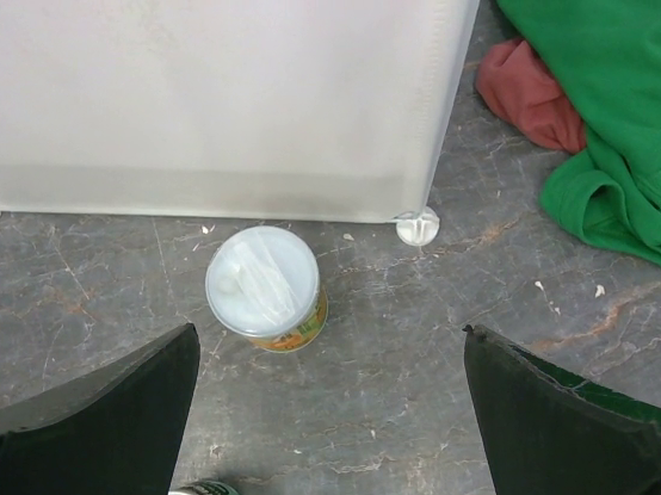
In a selfie-style mirrored version of this photo, is the green cloth at pixel [634, 62] on the right side?
1: no
2: yes
1
Suppose a robot drags the green cloth at pixel [634, 62] a little to the left. Relative to the image, is that away from the centre or toward the centre?
1: toward the centre
2: away from the centre
1
Is the red cloth at pixel [517, 84] lost if only the left half of the frame is kept?
1: yes
2: no
1
